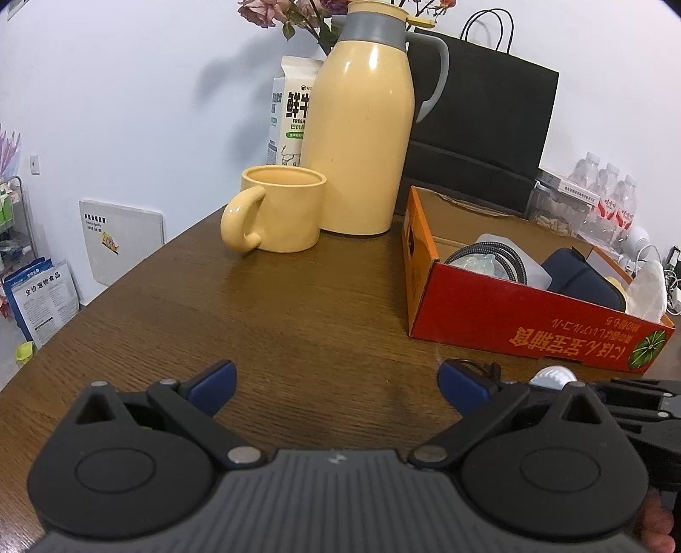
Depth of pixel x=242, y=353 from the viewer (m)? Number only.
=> 0.212
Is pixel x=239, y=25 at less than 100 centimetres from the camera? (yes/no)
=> yes
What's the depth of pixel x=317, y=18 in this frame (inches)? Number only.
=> 14.4
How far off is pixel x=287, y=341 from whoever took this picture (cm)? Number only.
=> 22.9
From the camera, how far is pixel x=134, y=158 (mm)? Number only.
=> 699
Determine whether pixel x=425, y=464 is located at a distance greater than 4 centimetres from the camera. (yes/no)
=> yes
